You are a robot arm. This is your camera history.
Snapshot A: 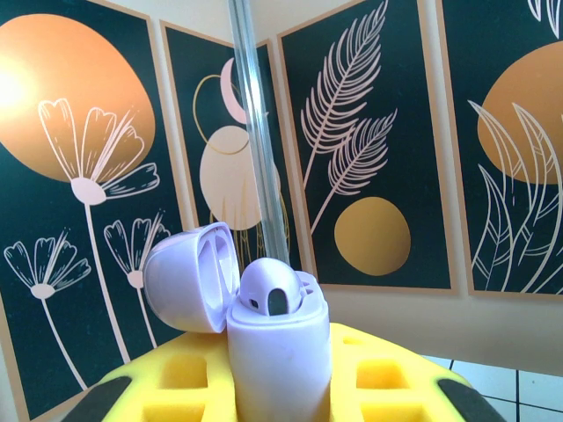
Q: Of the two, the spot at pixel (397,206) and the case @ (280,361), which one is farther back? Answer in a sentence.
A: The spot at pixel (397,206) is farther.
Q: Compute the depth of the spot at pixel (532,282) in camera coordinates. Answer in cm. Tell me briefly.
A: Around 62.3 centimeters.
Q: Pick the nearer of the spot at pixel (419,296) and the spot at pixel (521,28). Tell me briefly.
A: The spot at pixel (521,28), I think.
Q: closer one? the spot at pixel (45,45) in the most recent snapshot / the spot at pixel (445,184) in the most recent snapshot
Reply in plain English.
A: Going with the spot at pixel (45,45) in the most recent snapshot.
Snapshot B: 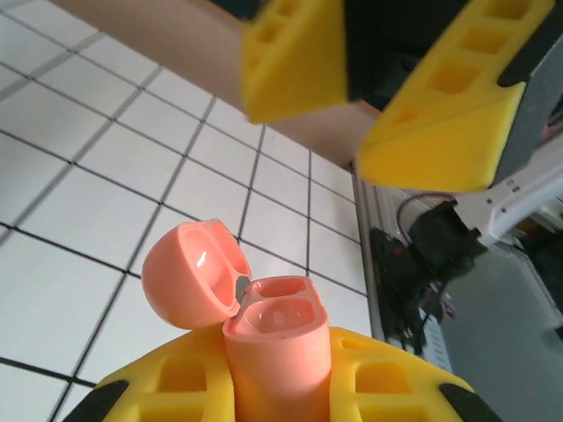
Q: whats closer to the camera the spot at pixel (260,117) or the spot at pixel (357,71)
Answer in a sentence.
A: The spot at pixel (260,117) is closer to the camera.
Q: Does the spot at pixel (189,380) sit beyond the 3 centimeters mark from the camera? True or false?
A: True
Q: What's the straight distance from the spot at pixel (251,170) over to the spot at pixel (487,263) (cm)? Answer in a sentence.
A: My estimate is 58.8 centimeters.
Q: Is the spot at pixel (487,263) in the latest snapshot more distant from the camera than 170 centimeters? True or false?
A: False
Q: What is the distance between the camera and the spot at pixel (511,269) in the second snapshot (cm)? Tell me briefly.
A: Depth: 83.4 centimeters.
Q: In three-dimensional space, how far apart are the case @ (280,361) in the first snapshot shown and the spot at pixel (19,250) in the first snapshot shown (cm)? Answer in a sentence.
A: I get 54.1 centimeters.
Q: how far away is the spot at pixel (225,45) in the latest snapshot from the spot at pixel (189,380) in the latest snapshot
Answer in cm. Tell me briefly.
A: Straight line: 66.3 centimeters.
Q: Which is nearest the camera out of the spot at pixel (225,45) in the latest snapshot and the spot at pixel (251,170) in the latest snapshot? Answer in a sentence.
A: The spot at pixel (251,170) in the latest snapshot is in front.
